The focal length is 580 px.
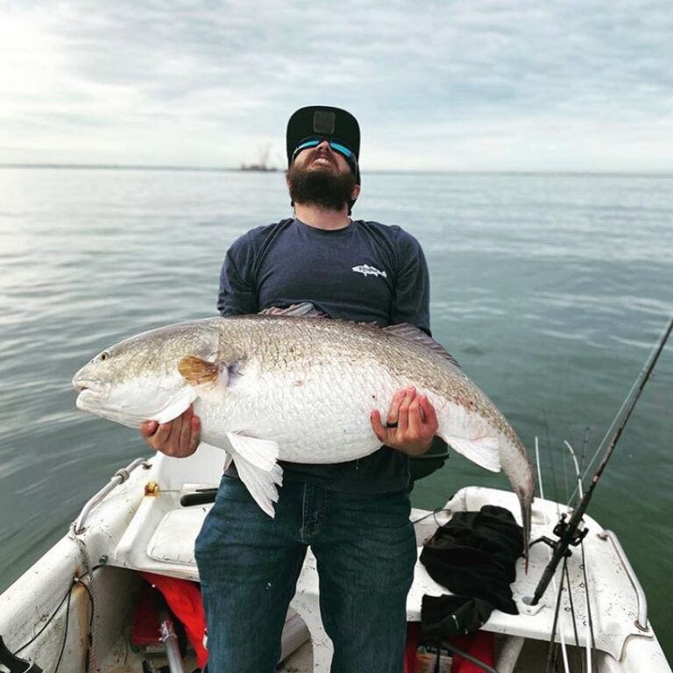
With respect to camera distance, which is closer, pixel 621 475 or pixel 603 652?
pixel 603 652

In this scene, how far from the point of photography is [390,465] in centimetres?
267

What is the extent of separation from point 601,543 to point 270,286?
2.77m

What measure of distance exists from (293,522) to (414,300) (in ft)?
4.05

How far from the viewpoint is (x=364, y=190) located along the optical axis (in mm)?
72938

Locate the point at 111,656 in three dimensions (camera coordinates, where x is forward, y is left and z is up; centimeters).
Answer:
(377, 147, -209)

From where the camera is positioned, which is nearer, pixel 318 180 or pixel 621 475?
pixel 318 180

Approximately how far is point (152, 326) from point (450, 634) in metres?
11.2

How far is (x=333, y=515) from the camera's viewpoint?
2.61 m

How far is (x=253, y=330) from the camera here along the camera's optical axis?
257cm

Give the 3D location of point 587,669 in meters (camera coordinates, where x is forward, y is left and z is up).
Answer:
(2.82, -1.23, -1.63)

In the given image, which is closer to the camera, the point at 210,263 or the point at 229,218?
the point at 210,263

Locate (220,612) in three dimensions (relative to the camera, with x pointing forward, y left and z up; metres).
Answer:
(2.57, 0.52, -1.23)

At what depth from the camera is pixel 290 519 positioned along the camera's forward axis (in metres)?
2.61

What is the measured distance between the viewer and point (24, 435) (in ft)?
25.9

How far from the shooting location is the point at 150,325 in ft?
43.3

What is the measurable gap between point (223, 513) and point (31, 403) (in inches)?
294

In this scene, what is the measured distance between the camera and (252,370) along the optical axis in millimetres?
2480

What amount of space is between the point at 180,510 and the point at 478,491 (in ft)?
7.31

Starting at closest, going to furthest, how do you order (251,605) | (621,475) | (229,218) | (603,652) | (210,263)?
1. (251,605)
2. (603,652)
3. (621,475)
4. (210,263)
5. (229,218)

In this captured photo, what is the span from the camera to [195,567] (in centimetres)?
347

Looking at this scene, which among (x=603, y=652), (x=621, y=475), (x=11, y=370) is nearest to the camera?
(x=603, y=652)

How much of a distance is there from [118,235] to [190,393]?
28596mm
